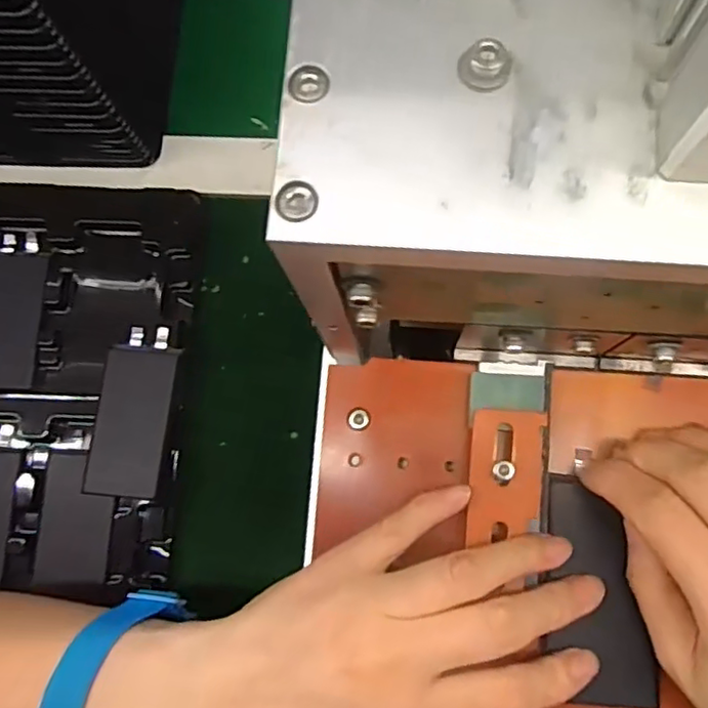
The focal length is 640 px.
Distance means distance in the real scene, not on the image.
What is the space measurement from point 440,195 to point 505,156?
0.058ft

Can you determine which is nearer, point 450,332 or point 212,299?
point 450,332

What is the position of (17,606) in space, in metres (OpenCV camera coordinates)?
(-0.187, 0.141, 0.368)

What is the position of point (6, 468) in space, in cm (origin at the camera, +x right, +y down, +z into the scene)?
(-20.0, 6.6, 38.2)

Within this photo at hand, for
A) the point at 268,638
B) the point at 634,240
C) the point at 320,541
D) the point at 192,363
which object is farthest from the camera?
the point at 192,363

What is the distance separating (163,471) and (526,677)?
0.230 meters

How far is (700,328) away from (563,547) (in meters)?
0.097

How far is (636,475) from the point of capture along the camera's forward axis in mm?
224

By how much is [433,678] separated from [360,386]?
115mm

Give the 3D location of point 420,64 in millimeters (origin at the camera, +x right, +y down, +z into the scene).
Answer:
(16, -69, 152)

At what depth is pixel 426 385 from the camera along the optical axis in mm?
272

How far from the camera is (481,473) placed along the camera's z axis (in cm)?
25.0

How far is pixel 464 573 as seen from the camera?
223mm

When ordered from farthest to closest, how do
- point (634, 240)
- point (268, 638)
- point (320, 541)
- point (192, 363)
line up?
point (192, 363) → point (320, 541) → point (268, 638) → point (634, 240)

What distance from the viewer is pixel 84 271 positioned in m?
0.405

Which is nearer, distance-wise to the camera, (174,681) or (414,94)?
(414,94)

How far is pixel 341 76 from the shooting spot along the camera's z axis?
0.152 metres

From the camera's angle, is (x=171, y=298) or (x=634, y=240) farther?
(x=171, y=298)

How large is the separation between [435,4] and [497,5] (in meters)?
0.015

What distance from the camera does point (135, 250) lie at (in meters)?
0.403

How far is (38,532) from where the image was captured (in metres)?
0.373

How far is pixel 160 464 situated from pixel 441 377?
184 mm

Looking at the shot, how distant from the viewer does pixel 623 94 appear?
0.145 meters
